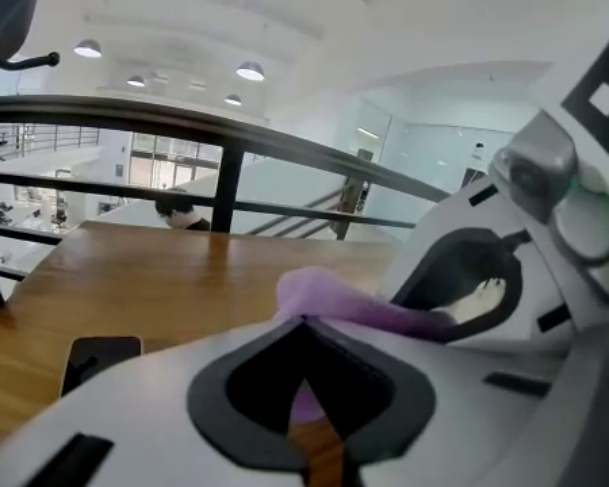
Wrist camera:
Is the spot at pixel column 324, row 300 nearer the camera than the spot at pixel column 265, row 313 is? -> yes
Find the depth of the spot at pixel column 198, row 49. Reply in plain English. -> 118.6 inches.
distance from camera to the spot at pixel column 236, row 284? Reply in plain English. -> It's about 13.7 inches away.
From the camera's point of view, is the spot at pixel column 233, row 140 or the spot at pixel column 417, row 134 farther away? Reply in plain English. -> The spot at pixel column 417, row 134 sits farther back.
Depth estimate for the spot at pixel column 421, row 168, please. Reply in plain English. -> I'd estimate 133.7 inches.
Say how far the spot at pixel column 233, row 140 is from the spot at pixel column 324, row 300. Reply in plain English. -> Looks like 19.8 inches.
What's the 3D distance the spot at pixel column 417, row 134 to the spot at pixel column 265, row 313? Reply in plain English. -> My estimate is 174.1 inches.
